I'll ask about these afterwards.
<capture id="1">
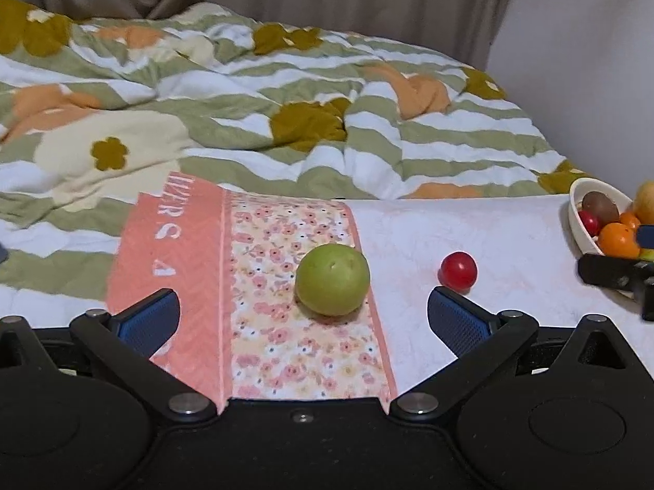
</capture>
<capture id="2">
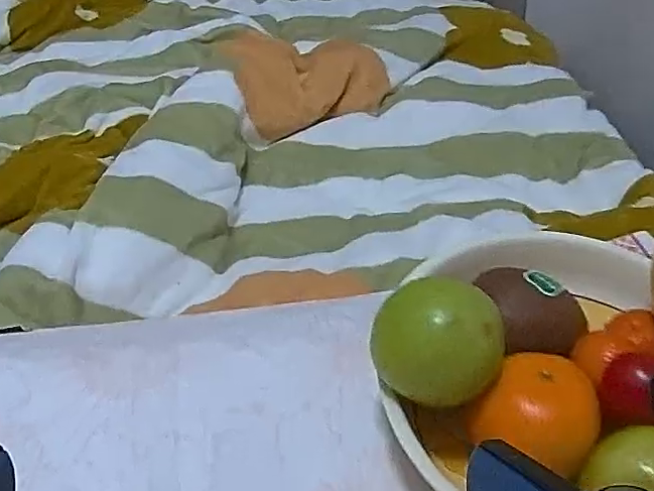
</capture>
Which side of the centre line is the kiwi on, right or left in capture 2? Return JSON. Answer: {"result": "right"}
